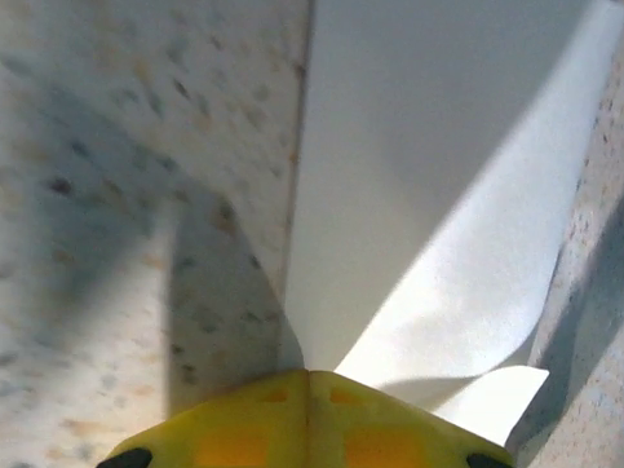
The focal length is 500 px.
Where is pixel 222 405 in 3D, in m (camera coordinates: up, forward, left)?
(-0.026, 0.077, 0.014)

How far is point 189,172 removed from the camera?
67 mm

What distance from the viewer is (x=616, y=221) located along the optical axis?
0.18 m

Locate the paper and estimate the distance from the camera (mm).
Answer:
(442, 163), 104 mm

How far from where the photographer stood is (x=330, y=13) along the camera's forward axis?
0.07 m

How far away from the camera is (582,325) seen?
0.623ft

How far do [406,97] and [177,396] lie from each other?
0.208ft

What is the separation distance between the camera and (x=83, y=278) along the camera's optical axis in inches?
2.44

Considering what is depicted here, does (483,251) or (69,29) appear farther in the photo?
(483,251)

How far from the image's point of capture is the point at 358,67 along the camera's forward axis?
0.08 m

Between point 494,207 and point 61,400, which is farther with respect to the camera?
point 494,207

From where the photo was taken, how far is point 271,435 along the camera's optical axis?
0.07 metres

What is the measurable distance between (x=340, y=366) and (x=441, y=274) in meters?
0.03

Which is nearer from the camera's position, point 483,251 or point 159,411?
point 159,411

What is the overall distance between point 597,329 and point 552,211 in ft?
0.28

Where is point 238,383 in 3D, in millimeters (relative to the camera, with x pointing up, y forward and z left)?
(-25, 84, 12)

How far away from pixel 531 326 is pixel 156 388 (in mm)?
123

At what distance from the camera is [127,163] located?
6.1 cm
